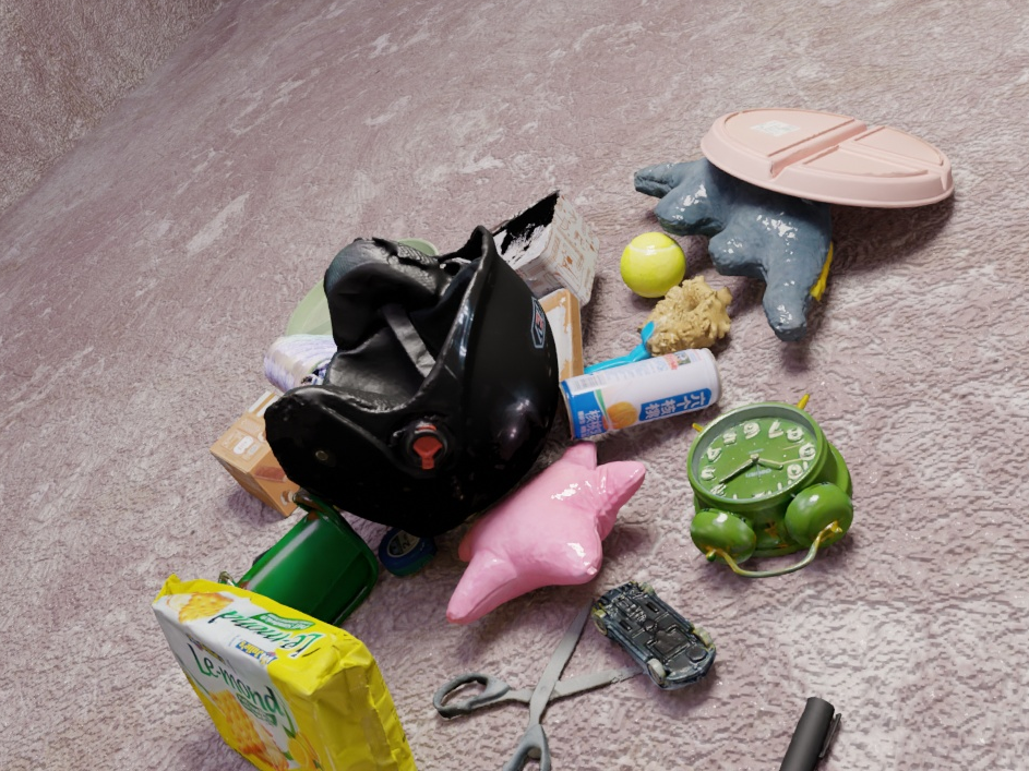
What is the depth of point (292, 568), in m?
0.851
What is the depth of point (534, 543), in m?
0.760
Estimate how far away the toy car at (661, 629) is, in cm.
70.9
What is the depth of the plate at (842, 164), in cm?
94.0
